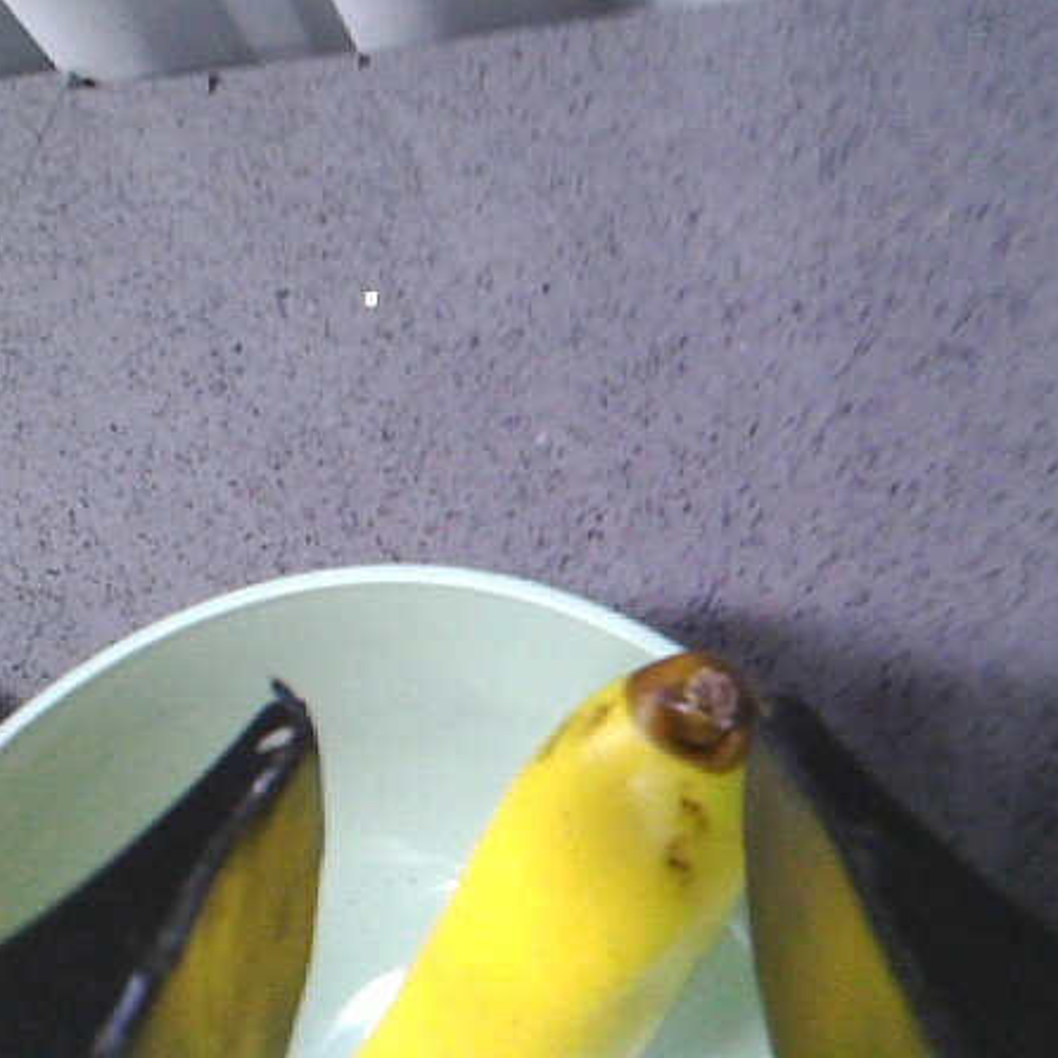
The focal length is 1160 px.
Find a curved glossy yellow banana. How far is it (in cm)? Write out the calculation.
Position in the image: (603, 874)
Edges: (489, 830), (703, 952)
Size in the image = sqrt((703 - 489)^2 + (952 - 830)^2) = 246 px
Real size ≈ 3.5 cm
Depth = focal length * real size / size in the image = 1160 * 3.5 / 246 = 16.5 cm
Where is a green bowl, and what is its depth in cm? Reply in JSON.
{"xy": [435, 677], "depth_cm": 22.1}
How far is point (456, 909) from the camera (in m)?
0.180
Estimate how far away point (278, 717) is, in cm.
10.7
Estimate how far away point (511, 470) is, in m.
0.319
